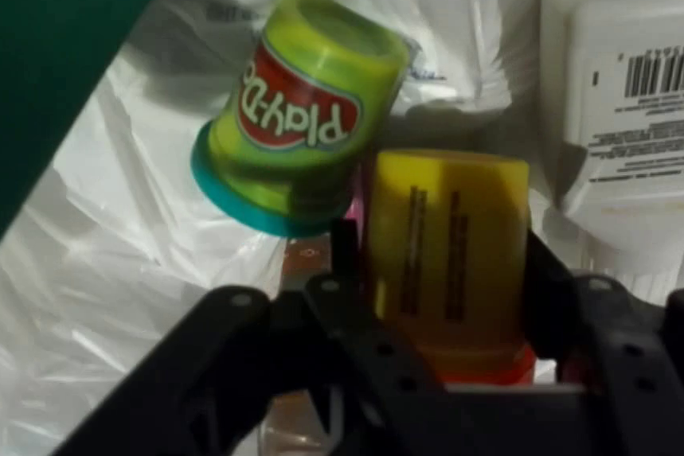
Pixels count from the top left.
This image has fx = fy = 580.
1. Teleop here, how wide is the lime-green tub @ <309, 109> so I can set the jaws (cm)? Answer in a sentence.
I'd put it at 3.8 cm.
2. How long is the lime-green tub @ <309, 109> at its longest point (cm)? Answer in a sentence.
It's about 6.4 cm long.
3. how far the yellow tub @ <448, 220> from the white bottle @ <679, 101>
Measure in cm. Answer in a sentence.
It comes to 6.4 cm.
